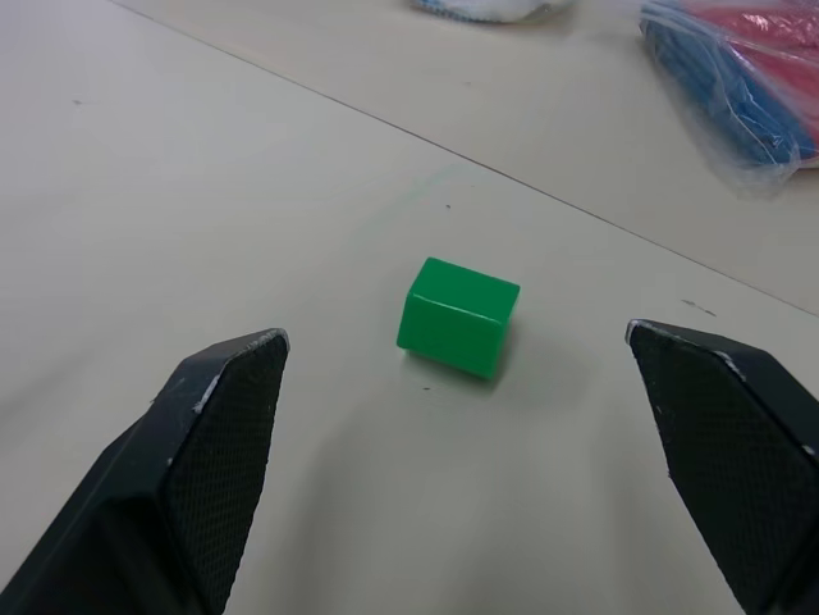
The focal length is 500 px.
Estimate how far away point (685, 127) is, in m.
0.26
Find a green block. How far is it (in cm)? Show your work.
Location: (456, 317)
Edge pixels: (405, 300), (504, 332)
Span in the image = sqrt((504 - 405)^2 + (332 - 300)^2) = 104 px
Real span: about 2.8 cm
Depth = focal length * real span / span in the image = 500 * 2.8 / 104 = 13.5 cm
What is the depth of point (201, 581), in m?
0.06
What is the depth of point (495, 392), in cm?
14.7
